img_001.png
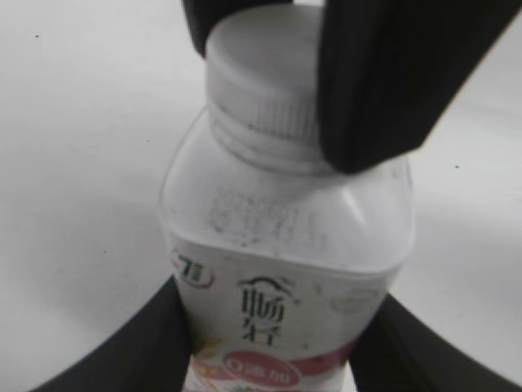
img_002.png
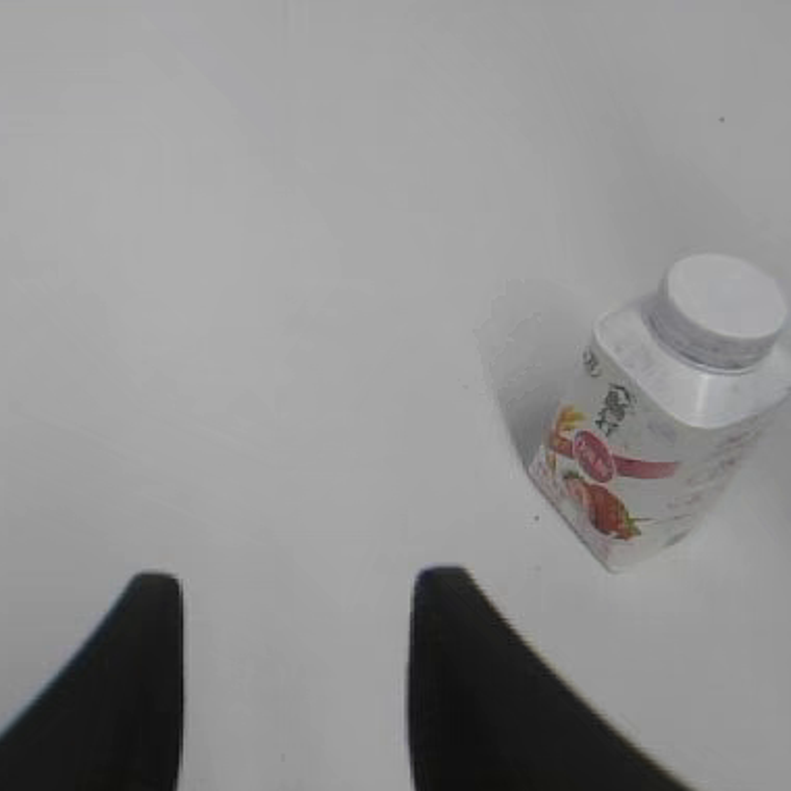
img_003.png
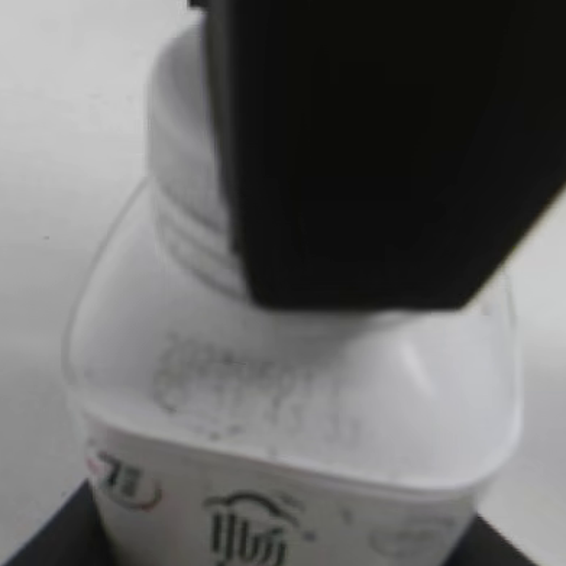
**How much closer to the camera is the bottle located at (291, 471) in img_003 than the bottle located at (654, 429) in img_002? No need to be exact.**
25 cm

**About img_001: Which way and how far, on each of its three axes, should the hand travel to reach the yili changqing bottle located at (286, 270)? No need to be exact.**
right: 0 cm; up: 3 cm; back: 4 cm

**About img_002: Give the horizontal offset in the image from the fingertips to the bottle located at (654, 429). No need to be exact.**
right: 12 cm

